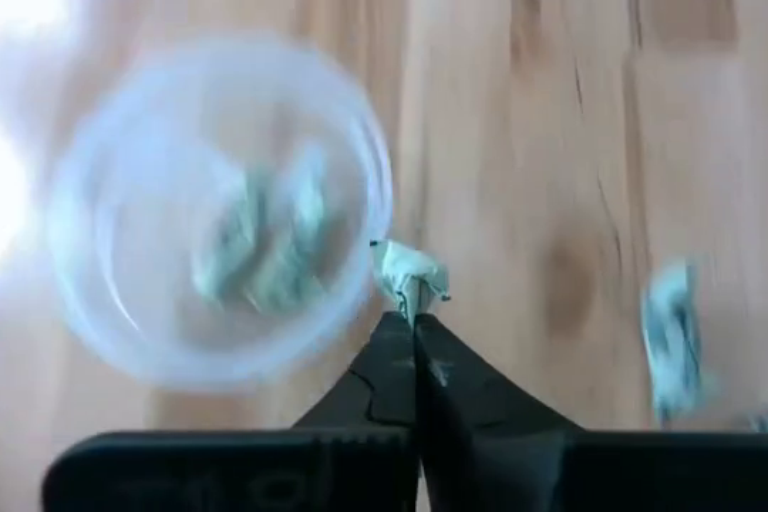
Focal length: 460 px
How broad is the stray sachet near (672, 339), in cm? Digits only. 2
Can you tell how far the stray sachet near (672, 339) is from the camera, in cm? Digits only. 16
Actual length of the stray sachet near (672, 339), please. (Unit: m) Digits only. 0.05
